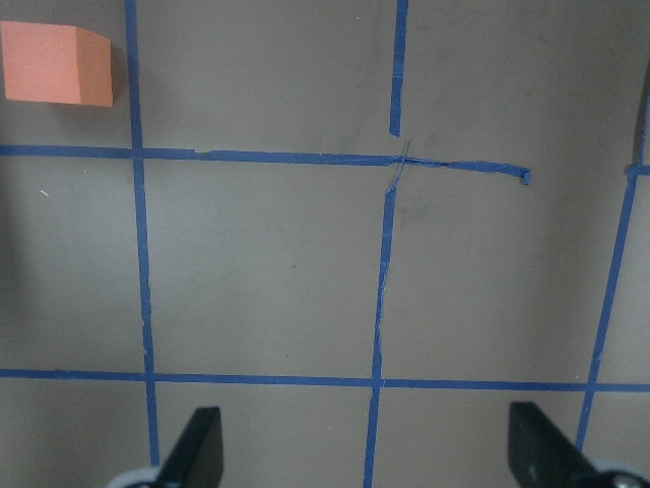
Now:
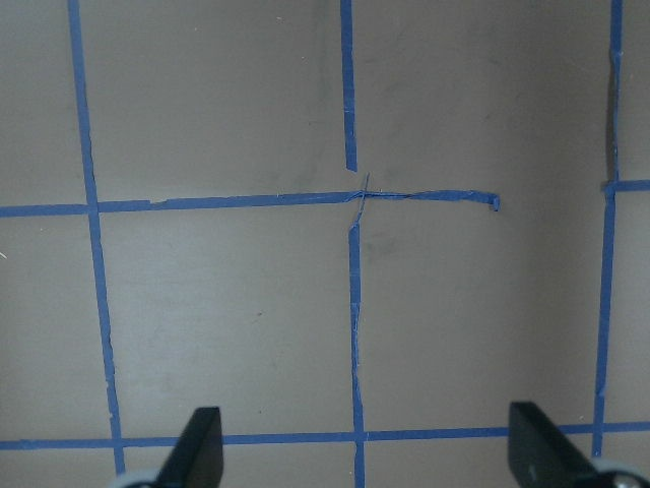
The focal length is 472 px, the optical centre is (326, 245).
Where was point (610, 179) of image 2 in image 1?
[635, 163]
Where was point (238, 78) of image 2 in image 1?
[291, 34]
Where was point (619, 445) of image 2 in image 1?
[607, 405]
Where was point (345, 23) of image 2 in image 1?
out of view
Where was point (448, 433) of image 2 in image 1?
[457, 384]
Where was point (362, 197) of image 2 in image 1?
[401, 162]
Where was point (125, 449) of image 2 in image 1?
[157, 383]
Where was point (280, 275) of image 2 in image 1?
[316, 231]
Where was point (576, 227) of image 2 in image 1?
[597, 205]
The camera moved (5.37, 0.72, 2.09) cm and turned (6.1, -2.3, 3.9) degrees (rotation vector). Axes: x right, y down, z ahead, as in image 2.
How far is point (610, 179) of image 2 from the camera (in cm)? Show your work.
Match in image 1: (635, 163)
Lens distortion: small
Corrected for the turn = (635, 163) rotated by (-6.1, 2.3, -3.9) degrees = (653, 191)
Shift in x = 653 - 610 = 43 px
Pixels from centre = 653 - 326 = 327 px
Depth = (focal length · move right - pixels from centre · move ahead) / shift = (472 · 5.37 - 327 · 2.09) / 43 = (2534.64 - 683.43) / 43 = 1851.21 / 43 = 43.1 cm
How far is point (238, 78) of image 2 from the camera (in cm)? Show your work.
Match in image 1: (291, 34)
Lens distortion: small
Corrected for the turn = (291, 34) rotated by (-6.1, 2.3, -3.9) degrees = (299, 94)
Shift in x = 299 - 238 = 61 px
Pixels from centre = 299 - 326 = -27 px
Depth = (focal length · move right - pixels from centre · move ahead) / shift = (472 · 5.37 - (-27) · 2.09) / 61 = (2534.64 - (-56.43)) / 61 = 2591.07 / 61 = 42.5 cm
